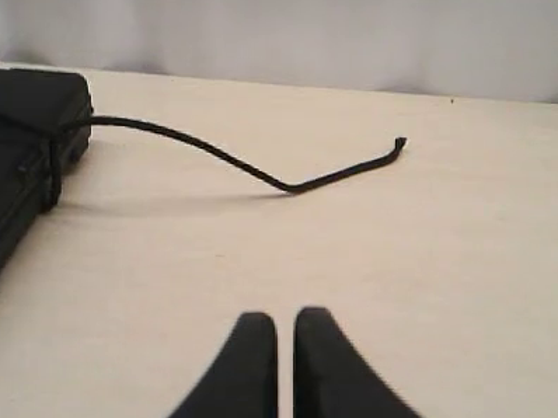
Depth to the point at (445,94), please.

About 71 centimeters.

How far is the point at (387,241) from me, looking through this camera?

About 48 centimeters.

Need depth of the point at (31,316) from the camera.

About 39 centimeters.

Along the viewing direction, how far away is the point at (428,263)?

About 46 centimeters.

